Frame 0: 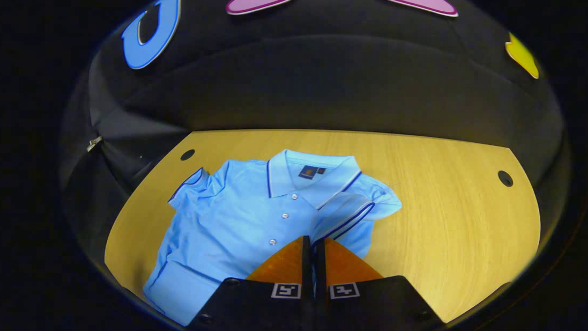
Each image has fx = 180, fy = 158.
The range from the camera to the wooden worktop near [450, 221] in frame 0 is one hundred sixty-two millimetres.
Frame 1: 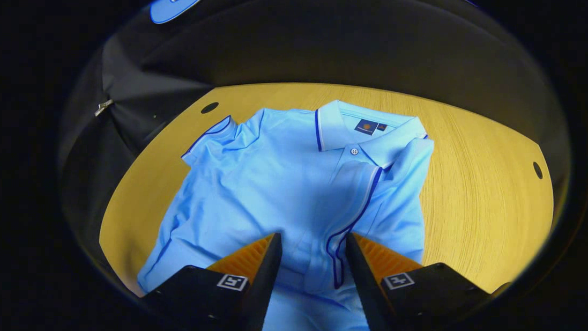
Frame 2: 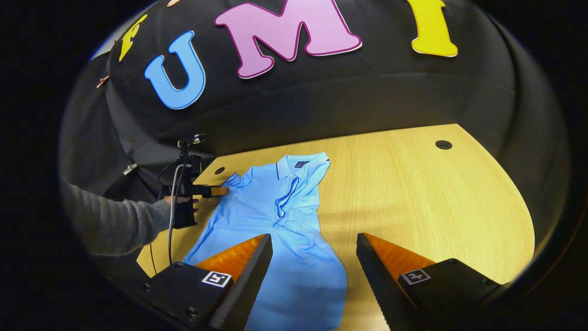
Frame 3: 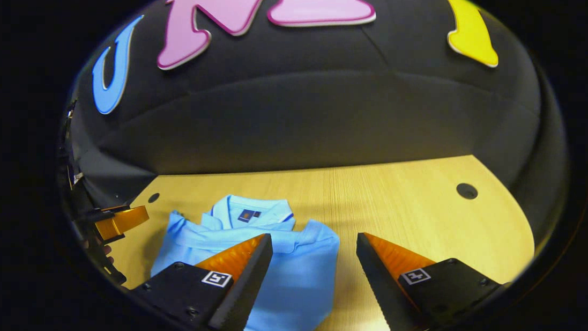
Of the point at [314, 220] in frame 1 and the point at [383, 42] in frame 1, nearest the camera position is the point at [314, 220] in frame 1.
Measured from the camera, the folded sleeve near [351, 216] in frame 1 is one hundred forty-five millimetres away.
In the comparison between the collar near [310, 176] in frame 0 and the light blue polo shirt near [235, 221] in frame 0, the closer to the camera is the light blue polo shirt.
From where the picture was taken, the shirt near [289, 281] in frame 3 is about one hundred eighty-two millimetres away.
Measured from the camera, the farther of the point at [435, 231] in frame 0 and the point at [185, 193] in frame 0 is the point at [185, 193] in frame 0.
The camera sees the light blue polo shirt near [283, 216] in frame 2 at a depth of three hundred sixty-two millimetres.
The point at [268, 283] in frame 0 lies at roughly sixty-eight millimetres from the camera.
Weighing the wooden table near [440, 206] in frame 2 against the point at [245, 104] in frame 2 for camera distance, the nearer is the wooden table near [440, 206] in frame 2.
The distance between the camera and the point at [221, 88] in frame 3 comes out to two hundred forty-four millimetres.
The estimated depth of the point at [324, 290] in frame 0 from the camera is sixty-four millimetres.
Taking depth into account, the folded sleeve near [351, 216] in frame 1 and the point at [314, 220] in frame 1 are thirty-six millimetres apart.
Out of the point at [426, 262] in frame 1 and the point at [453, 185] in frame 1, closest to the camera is the point at [426, 262] in frame 1.
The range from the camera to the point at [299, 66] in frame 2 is four hundred four millimetres.
